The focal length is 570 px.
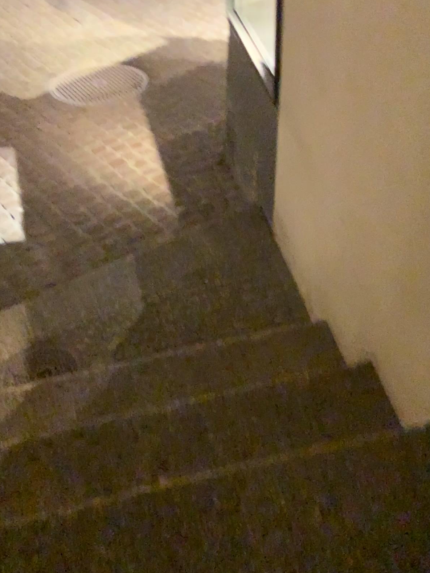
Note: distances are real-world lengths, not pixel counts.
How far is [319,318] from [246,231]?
2.39 feet

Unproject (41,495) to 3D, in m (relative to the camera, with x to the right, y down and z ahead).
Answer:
(-0.43, 0.52, 1.42)

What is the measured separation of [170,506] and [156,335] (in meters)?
1.09

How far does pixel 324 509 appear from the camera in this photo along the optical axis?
47.1 inches

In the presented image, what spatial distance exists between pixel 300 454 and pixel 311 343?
1.97ft

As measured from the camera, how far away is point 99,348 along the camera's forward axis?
2.21 m

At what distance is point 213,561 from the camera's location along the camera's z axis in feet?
3.71

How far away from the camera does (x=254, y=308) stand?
2.35m

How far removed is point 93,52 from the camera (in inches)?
192

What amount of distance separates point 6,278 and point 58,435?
130 centimetres

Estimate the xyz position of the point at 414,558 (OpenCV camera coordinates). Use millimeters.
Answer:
(391, 531, 1114)

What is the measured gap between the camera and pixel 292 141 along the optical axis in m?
2.16

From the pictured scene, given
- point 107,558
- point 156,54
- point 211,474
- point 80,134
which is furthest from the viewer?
point 156,54

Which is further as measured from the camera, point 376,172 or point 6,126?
point 6,126

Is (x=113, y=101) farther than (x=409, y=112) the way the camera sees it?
Yes

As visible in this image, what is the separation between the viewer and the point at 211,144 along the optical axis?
366cm

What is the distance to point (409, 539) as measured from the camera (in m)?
1.14

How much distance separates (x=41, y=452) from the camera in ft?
5.09

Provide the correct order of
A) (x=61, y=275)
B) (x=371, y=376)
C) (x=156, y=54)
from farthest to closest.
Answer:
(x=156, y=54)
(x=61, y=275)
(x=371, y=376)

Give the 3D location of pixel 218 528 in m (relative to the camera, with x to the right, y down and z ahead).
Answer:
(0.01, 0.50, 1.18)

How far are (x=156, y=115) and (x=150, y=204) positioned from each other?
1.12m

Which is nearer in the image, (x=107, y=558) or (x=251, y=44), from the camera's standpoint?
(x=107, y=558)

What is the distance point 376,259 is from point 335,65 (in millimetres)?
537
